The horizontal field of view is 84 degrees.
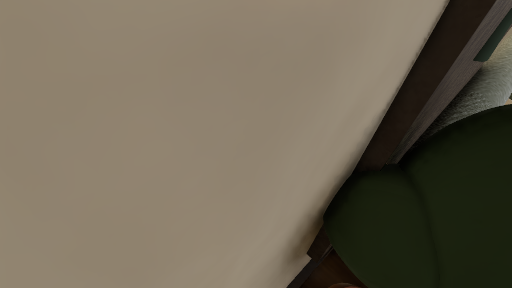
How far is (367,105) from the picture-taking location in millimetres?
490

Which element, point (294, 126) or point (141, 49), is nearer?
point (141, 49)

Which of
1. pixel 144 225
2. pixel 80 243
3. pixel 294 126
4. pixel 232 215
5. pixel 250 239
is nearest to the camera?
pixel 80 243

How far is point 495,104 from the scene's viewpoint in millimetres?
1383

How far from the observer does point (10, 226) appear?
132mm

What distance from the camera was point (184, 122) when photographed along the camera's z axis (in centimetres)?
17.7

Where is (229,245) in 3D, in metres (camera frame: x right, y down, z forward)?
(-0.036, 0.138, 0.389)

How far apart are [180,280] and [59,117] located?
0.894 ft

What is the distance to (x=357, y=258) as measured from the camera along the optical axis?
0.75 metres

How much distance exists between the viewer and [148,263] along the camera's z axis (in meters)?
0.25

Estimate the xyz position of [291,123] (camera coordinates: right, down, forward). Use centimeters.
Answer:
(3.7, -2.1, 29.8)

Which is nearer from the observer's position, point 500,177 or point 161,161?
point 161,161

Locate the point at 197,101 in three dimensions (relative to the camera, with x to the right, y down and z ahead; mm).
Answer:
(-36, -26, 174)

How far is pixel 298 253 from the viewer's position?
104.8 centimetres

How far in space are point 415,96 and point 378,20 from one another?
35.1 cm

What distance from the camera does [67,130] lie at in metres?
0.12

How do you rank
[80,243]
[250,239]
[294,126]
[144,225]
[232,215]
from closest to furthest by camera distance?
[80,243]
[144,225]
[294,126]
[232,215]
[250,239]

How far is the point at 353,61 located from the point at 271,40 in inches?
6.54

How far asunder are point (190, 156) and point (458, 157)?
620 mm

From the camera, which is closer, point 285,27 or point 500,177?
point 285,27

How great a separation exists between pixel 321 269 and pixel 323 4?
1.85 meters

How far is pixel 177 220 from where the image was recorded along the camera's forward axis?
0.24 m

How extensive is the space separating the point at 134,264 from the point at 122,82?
6.63 inches
